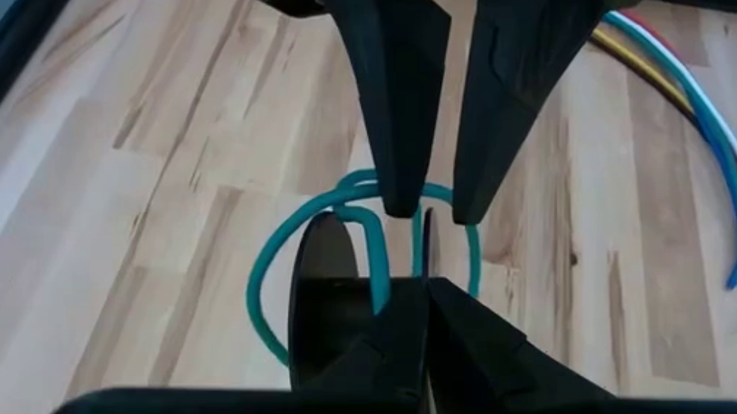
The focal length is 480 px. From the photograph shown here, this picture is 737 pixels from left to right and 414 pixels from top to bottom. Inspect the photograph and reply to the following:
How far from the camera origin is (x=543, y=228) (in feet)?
1.111

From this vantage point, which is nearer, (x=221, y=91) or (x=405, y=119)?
(x=405, y=119)

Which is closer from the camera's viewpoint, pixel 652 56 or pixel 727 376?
pixel 727 376

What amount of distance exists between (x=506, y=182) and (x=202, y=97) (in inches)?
9.70

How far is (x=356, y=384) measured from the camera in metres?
0.060

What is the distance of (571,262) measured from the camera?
1.074 ft

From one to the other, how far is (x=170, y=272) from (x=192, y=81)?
16.3 centimetres

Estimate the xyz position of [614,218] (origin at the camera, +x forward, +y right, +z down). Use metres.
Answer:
(0.345, 0.182, 0.009)

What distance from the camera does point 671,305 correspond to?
31.5 cm

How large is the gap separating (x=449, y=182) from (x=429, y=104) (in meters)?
0.207

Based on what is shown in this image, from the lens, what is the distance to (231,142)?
1.183ft

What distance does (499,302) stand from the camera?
1.024 feet

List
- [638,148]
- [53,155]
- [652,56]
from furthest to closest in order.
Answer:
[652,56], [638,148], [53,155]

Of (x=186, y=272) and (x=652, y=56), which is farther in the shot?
(x=652, y=56)

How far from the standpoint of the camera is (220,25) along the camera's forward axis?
0.416 m

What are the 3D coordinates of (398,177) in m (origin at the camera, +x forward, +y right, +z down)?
(0.137, 0.009, -0.008)

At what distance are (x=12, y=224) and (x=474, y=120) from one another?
33.8 cm

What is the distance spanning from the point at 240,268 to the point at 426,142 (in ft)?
0.675

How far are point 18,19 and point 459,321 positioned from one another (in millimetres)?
464

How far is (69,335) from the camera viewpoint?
29.0 centimetres

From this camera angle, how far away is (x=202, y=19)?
1.372 feet

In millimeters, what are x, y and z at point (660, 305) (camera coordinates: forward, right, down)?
(315, 198, 67)

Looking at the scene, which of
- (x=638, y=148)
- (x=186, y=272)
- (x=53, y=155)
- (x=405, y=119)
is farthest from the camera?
(x=638, y=148)
